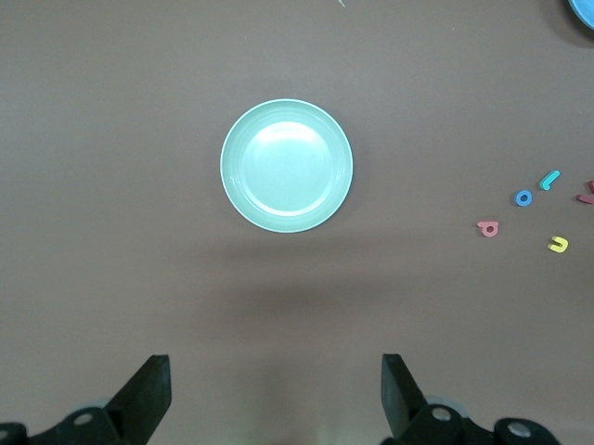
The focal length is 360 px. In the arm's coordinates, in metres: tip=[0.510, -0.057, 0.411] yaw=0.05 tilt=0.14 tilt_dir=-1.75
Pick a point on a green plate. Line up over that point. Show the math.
Green plate: pixel (285, 157)
Where the gripper would land: (301, 209)
Error right in the picture ≈ -0.023 m
Error up in the picture ≈ 0.080 m
Picture right, in the arm's axes = (cos(yaw), sin(yaw)) = (cos(0.05), sin(0.05)) = (0.999, 0.050)
Picture up, in the arm's axes = (-sin(yaw), cos(yaw)) = (-0.050, 0.999)
Move = error right × picture right + error up × picture up = -0.023 × (0.999, 0.050) + 0.080 × (-0.050, 0.999) = (-0.027, 0.079) m
Target = tip + move = (0.510, -0.057) + (-0.027, 0.079) = (0.483, 0.022) m
Distance to move = √((-0.027)² + 0.079²) = 0.083 m
Lined up already (within 0.02 m)? 0.083 ≥ 0.02, so no
